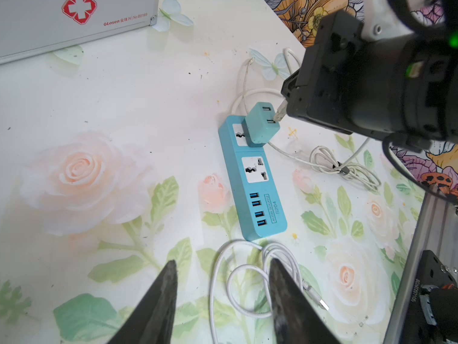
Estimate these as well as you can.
How much must you move, and which ways, to put your fingers on the teal USB adapter located at (x=260, y=126)?
A: left 1.7 inches, up 0.2 inches, forward 7.3 inches B: right 1.7 inches, up 0.2 inches, forward 7.3 inches
B
Left or right of the gripper: the blue power strip located at (x=256, y=194)?
A: left B: right
B
How far does the hand need to go straight ahead to be even with the blue power strip located at (x=256, y=194)?
A: 5.9 inches B: 2.4 inches C: 3.8 inches D: 1.6 inches
A
